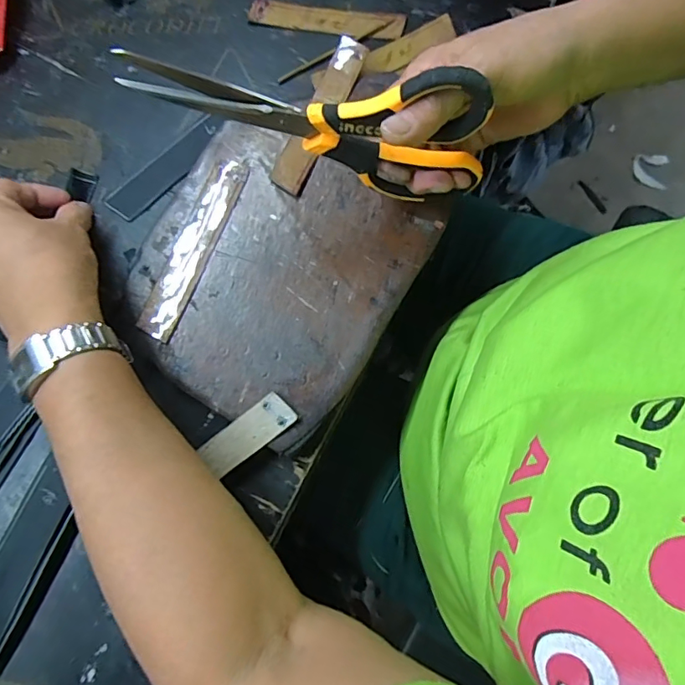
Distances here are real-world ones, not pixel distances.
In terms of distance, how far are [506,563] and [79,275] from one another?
0.880 ft

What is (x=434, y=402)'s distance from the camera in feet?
1.218

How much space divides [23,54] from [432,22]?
325mm

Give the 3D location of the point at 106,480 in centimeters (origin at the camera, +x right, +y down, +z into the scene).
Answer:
(-11.1, 6.5, 23.0)

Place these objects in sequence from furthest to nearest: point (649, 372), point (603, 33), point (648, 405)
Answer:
point (603, 33) > point (649, 372) > point (648, 405)

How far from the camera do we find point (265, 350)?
12.61 inches

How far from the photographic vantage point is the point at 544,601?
0.194 meters

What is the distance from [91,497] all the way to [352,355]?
0.545 ft

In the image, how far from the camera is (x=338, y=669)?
0.665 ft

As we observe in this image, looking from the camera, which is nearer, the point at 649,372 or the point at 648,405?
the point at 648,405

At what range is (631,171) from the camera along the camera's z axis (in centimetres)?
111.9

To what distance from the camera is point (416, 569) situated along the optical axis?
1.266 feet

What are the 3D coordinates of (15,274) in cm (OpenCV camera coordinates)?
(-17.7, -3.7, 26.3)

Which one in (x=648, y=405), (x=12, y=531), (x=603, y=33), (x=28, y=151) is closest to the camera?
(x=648, y=405)

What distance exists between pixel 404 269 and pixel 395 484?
0.592 feet

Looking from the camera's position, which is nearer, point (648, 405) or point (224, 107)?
point (648, 405)

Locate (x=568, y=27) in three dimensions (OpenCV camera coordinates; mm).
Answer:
(113, -158, 240)

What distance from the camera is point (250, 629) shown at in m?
0.214

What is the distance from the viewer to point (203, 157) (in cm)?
34.5

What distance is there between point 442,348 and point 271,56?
26.7 cm

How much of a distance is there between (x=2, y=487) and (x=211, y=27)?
37.3 centimetres

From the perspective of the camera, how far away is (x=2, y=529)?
0.314 m

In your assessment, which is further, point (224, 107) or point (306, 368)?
point (306, 368)
